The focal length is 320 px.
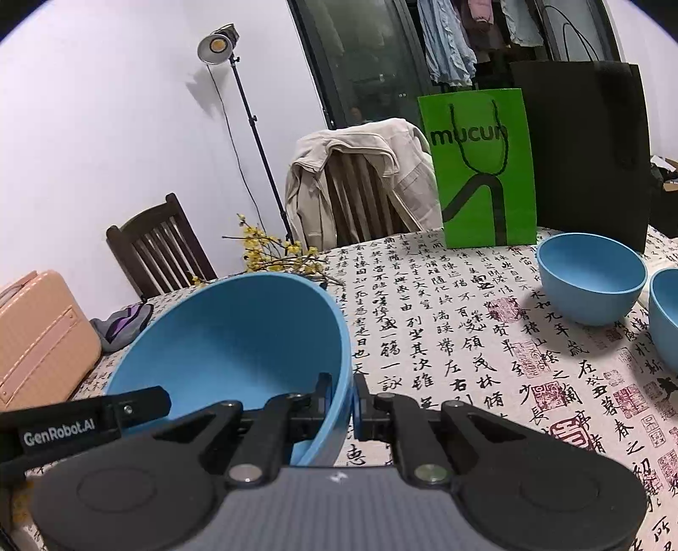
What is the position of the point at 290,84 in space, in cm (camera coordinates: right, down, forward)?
(-28.8, -127.5, 147.4)

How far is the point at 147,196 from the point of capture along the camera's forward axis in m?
0.982

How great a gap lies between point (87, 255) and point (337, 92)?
164.5 centimetres

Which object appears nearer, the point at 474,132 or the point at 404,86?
the point at 474,132

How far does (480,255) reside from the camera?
19.49 inches

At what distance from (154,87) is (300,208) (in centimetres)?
94.6

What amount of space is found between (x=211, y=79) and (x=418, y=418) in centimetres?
198.1

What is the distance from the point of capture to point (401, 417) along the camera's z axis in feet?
0.267

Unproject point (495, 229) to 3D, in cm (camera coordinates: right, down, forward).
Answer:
(27.0, -13.4, 49.0)

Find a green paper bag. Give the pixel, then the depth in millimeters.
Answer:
(482,169), 440 millimeters

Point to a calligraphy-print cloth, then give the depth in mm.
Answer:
(487, 338), 334 mm

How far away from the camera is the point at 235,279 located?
0.176 meters

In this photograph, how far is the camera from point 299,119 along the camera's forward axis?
62.45 inches

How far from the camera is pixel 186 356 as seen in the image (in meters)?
0.181

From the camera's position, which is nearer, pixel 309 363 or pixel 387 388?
pixel 309 363

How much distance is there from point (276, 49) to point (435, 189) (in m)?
1.294

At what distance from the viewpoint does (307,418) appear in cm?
9.2

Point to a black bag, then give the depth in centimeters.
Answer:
(589, 148), 35.6 centimeters

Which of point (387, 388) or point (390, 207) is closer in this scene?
point (387, 388)

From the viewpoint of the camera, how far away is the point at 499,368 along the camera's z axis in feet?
0.961
